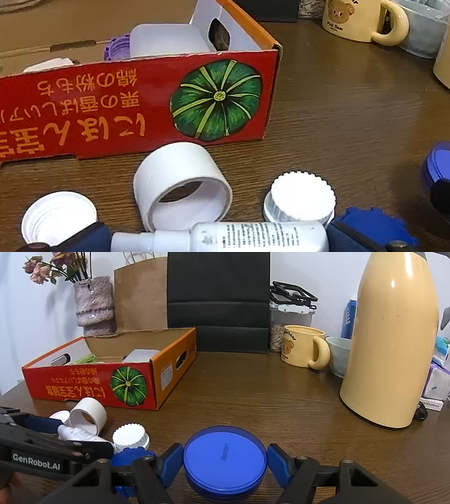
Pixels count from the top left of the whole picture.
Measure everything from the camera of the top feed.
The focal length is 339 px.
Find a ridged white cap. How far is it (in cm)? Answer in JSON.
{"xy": [301, 197], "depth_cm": 17.6}
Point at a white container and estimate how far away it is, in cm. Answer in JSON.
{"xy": [169, 38], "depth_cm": 26.2}
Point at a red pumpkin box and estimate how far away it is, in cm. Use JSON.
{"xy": [75, 117], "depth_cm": 19.0}
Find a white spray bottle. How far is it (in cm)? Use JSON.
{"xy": [246, 248], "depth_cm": 12.9}
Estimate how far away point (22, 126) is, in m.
0.183
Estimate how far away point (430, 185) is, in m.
0.164
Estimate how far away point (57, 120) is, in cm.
18.8
